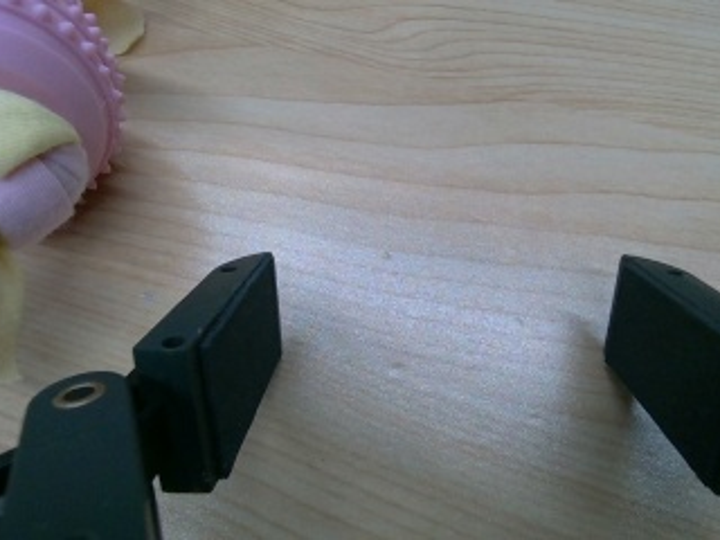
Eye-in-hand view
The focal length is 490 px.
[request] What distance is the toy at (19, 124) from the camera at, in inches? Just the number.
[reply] 3.3
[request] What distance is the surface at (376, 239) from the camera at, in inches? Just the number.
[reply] 4.5
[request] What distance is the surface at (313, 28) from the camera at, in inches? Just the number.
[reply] 6.1
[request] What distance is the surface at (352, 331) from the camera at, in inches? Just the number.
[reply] 4.1
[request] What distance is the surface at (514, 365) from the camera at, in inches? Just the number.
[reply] 3.9
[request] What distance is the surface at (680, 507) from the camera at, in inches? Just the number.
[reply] 3.3
